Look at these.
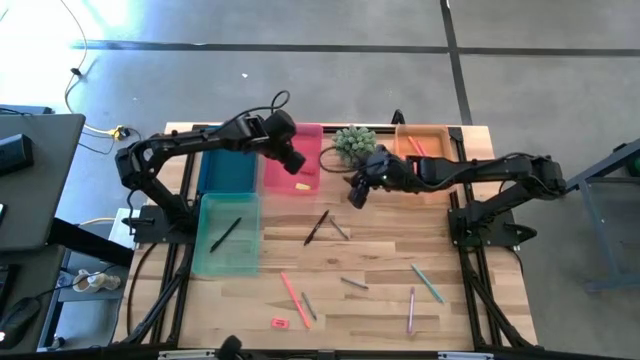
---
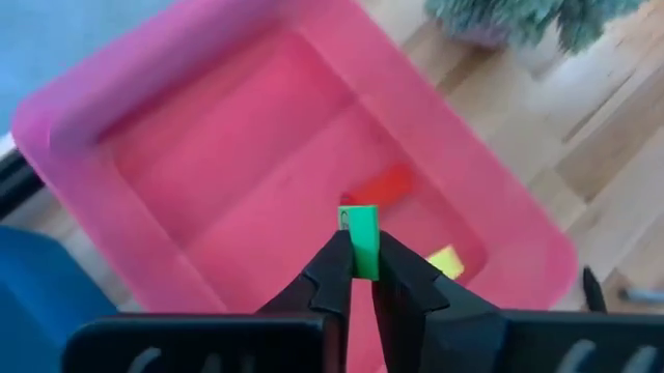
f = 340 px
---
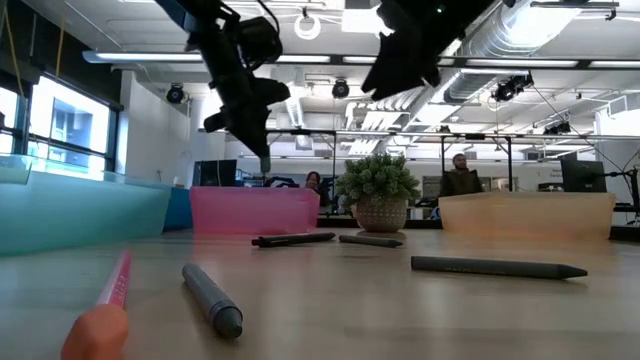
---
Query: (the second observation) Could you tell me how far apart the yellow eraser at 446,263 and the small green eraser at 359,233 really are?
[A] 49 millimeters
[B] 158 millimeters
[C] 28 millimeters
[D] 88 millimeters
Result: B
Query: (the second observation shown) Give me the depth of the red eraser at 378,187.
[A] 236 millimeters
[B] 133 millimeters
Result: A
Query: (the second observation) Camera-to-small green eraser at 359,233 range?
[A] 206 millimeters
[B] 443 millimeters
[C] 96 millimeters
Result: C
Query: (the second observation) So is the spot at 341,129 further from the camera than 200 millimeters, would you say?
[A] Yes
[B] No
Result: A
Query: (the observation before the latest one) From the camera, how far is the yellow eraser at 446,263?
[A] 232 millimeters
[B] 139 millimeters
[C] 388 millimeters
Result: A
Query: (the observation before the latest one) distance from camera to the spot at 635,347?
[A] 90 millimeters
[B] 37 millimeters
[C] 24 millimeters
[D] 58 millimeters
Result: B
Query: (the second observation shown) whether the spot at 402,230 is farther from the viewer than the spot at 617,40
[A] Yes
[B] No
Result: B
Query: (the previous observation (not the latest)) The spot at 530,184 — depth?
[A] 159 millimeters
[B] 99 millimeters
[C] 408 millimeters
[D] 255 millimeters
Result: D
